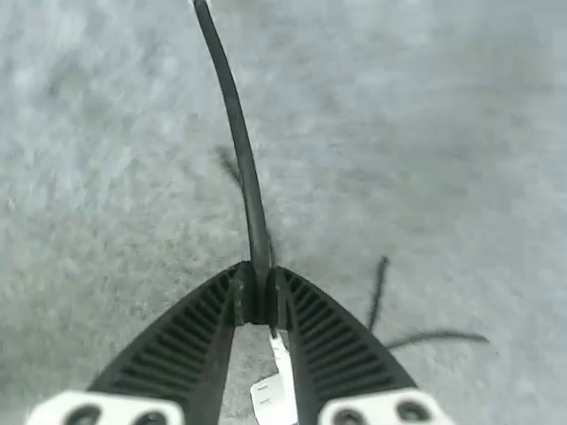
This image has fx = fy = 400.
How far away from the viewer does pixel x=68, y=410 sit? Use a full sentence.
Looking through the camera, pixel x=68, y=410 is about 7.1 centimeters away.
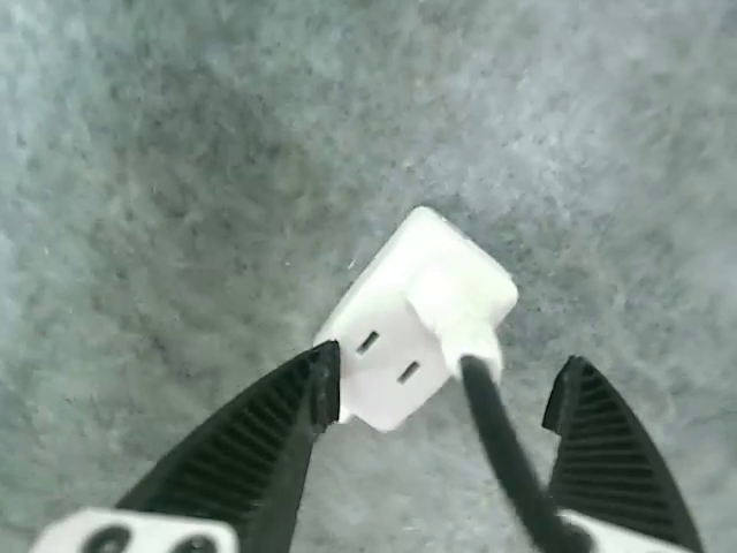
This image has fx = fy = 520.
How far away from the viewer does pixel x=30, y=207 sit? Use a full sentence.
Looking through the camera, pixel x=30, y=207 is about 13.2 centimeters away.
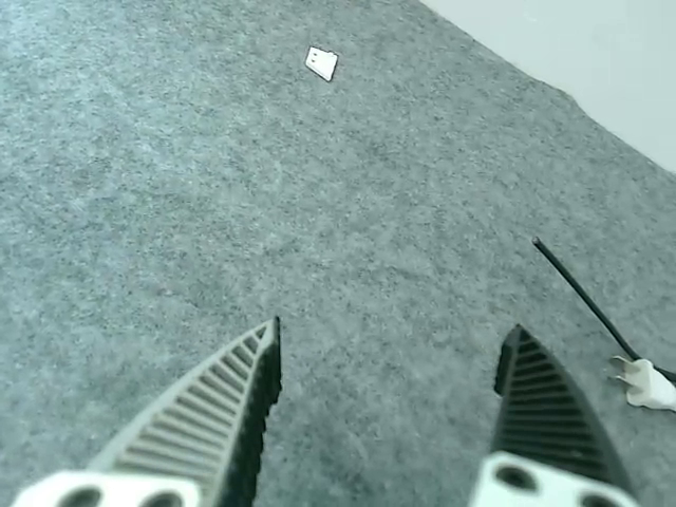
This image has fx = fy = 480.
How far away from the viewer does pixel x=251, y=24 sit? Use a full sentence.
Looking through the camera, pixel x=251, y=24 is about 27.5 centimeters away.
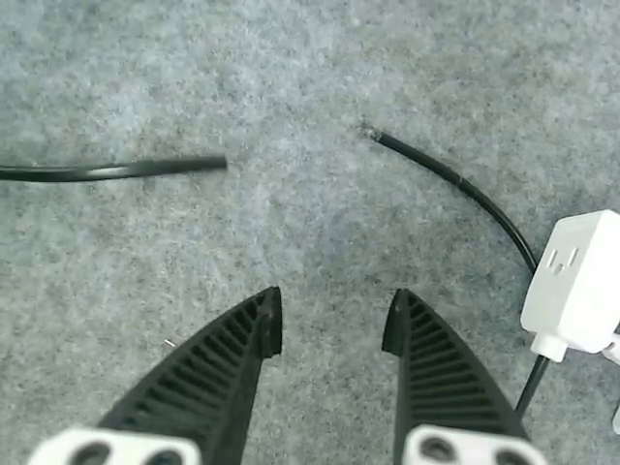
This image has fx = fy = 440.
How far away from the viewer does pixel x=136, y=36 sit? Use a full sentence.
Looking through the camera, pixel x=136, y=36 is about 17.6 centimeters away.
